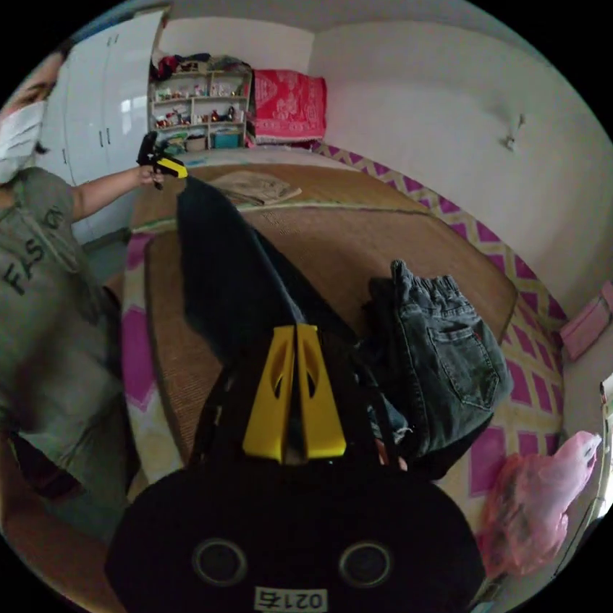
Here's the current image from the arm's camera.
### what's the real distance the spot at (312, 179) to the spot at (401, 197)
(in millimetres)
about 751 millimetres

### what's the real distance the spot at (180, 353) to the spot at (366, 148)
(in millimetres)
about 2428 millimetres

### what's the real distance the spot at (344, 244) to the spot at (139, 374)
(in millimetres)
about 734 millimetres

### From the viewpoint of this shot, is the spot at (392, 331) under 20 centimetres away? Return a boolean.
false

